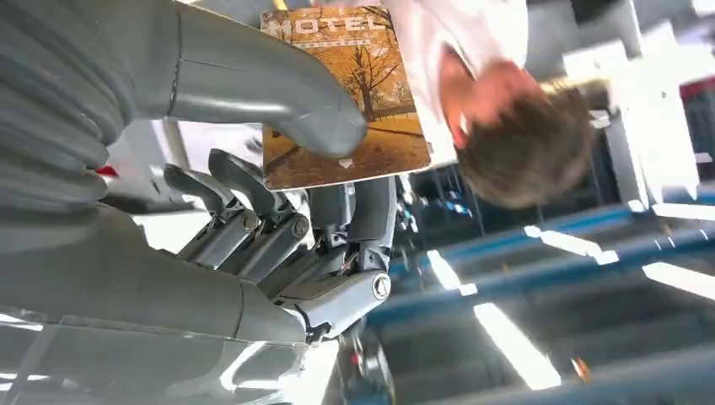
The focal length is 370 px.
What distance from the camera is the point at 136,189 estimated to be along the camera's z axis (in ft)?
4.001

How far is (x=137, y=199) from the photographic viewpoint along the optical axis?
3.938 feet
